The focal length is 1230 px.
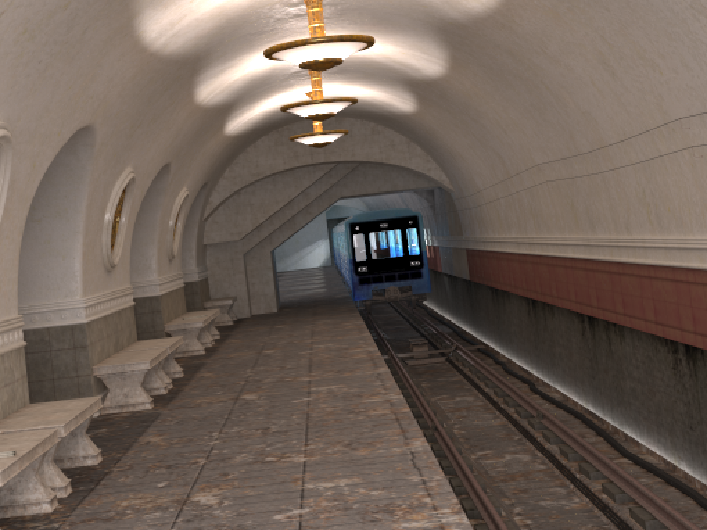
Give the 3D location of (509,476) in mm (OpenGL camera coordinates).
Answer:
(1629, -2208, -13226)

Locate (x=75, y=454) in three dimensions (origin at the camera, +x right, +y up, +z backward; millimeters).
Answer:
(-2206, -1497, -9776)

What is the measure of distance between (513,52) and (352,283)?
21553mm

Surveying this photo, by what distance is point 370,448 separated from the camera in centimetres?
917

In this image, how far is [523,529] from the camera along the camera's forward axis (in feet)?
36.1

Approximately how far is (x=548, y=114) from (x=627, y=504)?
456 centimetres

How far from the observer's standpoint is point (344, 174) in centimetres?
2694

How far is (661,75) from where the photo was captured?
9.44m

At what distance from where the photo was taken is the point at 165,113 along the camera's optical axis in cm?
1443

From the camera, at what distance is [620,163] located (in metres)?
11.9

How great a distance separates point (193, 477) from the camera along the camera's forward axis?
8.76 metres

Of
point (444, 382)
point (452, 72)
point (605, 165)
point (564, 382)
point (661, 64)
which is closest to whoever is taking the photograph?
point (661, 64)

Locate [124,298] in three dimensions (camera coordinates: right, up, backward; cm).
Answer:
(-287, -42, -1533)

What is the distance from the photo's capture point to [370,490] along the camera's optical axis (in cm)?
772

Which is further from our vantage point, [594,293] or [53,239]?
[594,293]

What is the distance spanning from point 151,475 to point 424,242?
25.2m

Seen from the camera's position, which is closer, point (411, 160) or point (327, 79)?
point (327, 79)

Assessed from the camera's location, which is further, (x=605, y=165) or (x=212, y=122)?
(x=212, y=122)

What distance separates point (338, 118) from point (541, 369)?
26.8ft

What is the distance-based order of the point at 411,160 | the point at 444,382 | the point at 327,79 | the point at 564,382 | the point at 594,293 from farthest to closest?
1. the point at 411,160
2. the point at 444,382
3. the point at 327,79
4. the point at 564,382
5. the point at 594,293

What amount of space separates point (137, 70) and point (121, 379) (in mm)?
3376

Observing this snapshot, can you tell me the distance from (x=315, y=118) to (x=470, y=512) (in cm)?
631

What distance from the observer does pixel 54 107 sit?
9.68m
